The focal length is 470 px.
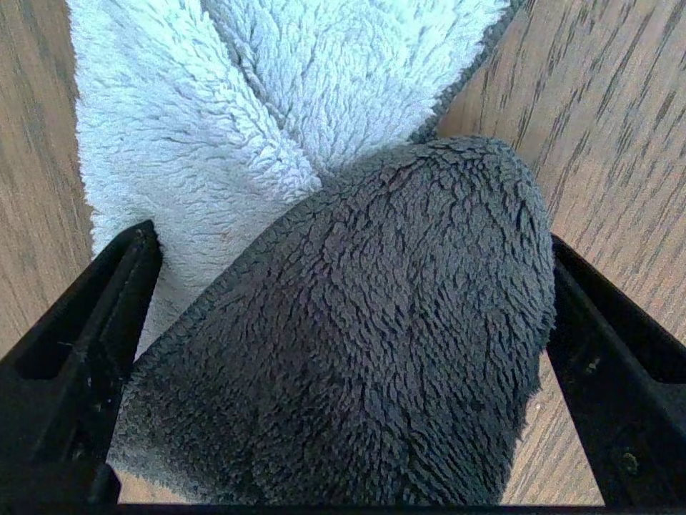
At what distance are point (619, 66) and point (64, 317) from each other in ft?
0.376

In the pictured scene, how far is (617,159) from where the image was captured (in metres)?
0.111

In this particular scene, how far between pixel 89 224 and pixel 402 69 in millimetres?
85

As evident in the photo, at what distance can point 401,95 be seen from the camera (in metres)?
0.099

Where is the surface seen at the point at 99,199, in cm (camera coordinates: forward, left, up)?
(9.8, 5.4, 1.3)

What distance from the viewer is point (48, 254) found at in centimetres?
12.1

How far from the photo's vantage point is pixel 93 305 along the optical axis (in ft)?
0.252

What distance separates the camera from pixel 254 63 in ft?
0.314

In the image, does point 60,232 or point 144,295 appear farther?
point 60,232

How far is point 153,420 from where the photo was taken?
3.34 inches

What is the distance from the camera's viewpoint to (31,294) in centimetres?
12.9

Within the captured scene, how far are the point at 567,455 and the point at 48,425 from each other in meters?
0.169

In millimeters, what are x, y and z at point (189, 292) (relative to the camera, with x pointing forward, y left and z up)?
(102, 35, -8)

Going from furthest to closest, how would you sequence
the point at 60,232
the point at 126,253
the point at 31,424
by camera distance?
the point at 60,232 > the point at 126,253 > the point at 31,424

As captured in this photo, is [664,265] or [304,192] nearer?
[304,192]

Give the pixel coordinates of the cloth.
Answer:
[284, 165]

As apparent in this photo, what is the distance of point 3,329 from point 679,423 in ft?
0.548

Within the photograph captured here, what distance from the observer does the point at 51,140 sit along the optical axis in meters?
0.102
